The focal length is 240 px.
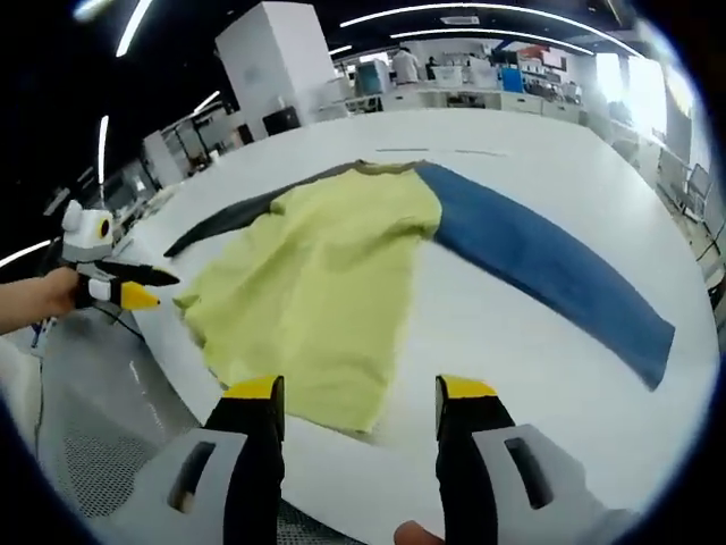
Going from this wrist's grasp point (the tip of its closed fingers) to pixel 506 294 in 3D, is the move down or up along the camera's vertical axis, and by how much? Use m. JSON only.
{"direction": "up", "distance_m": 0.037}

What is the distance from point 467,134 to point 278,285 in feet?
1.838

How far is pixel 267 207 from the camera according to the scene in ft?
1.289

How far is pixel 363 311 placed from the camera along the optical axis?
0.201m

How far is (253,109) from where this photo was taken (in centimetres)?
250.3

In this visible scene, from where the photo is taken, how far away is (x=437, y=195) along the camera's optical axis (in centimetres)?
29.6

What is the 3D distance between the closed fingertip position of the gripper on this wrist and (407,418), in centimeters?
4.5

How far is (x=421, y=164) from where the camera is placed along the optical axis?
1.236ft

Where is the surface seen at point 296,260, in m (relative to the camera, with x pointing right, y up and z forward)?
(-0.071, 0.015, 0.271)

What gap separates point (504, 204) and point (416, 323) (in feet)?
0.651

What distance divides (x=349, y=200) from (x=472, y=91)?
2173 millimetres

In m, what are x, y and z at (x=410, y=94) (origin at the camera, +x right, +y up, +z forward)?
(0.494, 1.688, 1.778)

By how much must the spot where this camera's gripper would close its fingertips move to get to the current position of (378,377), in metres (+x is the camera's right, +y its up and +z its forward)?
(0.003, -0.018, 0.030)

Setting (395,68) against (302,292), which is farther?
(395,68)

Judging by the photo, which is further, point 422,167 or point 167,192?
point 167,192

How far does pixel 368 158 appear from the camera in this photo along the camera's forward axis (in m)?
0.475

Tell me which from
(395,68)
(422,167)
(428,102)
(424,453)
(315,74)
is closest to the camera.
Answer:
(424,453)

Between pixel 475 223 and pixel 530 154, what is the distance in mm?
310

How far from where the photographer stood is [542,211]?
23.4cm

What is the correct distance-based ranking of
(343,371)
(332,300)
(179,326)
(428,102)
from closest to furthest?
1. (343,371)
2. (332,300)
3. (179,326)
4. (428,102)

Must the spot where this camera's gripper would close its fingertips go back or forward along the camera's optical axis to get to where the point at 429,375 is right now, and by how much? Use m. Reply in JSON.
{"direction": "forward", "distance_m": 0.023}

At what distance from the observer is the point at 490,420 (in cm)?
6.4

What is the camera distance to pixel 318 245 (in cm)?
24.1

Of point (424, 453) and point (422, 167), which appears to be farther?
point (422, 167)

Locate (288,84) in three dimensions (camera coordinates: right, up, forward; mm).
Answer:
(-813, 2216, 2094)

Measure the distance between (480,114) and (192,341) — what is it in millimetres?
1003

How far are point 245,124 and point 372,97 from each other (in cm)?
204.6
